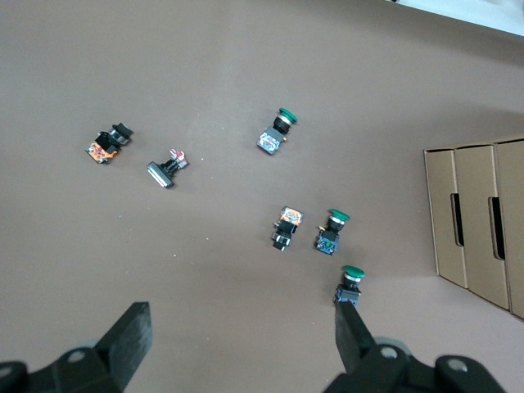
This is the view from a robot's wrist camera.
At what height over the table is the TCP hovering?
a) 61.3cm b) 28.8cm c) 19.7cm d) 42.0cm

d

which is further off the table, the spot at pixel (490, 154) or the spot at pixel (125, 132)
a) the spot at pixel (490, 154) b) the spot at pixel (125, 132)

a

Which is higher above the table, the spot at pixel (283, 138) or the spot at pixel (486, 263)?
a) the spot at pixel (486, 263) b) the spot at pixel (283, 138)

a

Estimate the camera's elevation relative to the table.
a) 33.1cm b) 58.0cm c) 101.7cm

b

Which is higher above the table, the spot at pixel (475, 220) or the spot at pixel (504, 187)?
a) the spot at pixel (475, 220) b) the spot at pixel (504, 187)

b

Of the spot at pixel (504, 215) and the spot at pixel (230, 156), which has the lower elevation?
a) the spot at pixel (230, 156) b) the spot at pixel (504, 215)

a

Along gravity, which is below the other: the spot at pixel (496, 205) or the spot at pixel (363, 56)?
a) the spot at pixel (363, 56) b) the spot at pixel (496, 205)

a

